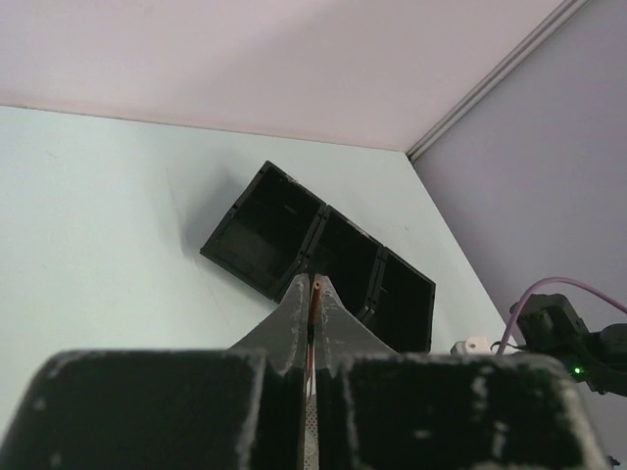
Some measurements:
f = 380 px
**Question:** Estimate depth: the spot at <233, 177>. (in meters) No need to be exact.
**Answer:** 0.66 m

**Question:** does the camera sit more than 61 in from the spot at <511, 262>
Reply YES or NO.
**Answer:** NO

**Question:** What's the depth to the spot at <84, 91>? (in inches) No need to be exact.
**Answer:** 21 in

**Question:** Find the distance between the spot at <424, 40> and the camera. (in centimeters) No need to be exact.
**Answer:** 72 cm

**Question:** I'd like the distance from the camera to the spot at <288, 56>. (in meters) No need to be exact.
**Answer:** 0.62 m

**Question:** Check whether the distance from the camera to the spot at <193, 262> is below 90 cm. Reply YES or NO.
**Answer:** YES

